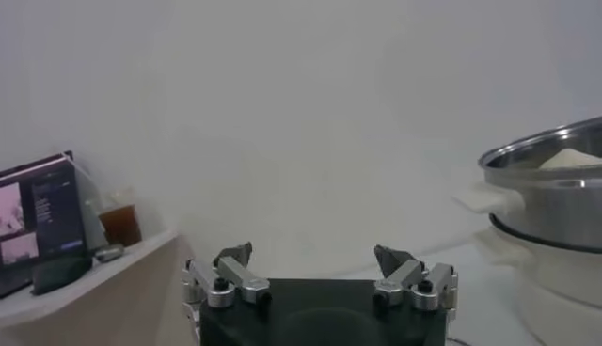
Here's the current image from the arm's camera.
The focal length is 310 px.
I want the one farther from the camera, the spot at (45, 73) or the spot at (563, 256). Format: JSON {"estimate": "spot at (45, 73)"}
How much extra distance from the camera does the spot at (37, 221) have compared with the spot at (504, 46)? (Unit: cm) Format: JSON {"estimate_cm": 10.5}
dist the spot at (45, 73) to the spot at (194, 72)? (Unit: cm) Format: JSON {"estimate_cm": 35.5}
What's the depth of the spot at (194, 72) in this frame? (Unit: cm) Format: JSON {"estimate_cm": 67.0}
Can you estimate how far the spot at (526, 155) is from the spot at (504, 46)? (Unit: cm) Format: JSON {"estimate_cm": 31.0}
